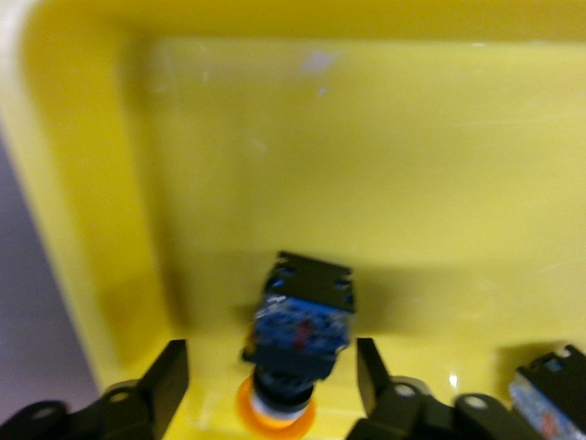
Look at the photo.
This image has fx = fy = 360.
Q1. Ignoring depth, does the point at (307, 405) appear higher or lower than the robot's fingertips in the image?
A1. Lower.

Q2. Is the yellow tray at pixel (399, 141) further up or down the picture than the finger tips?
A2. Up.

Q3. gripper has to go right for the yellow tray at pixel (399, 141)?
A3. Yep.

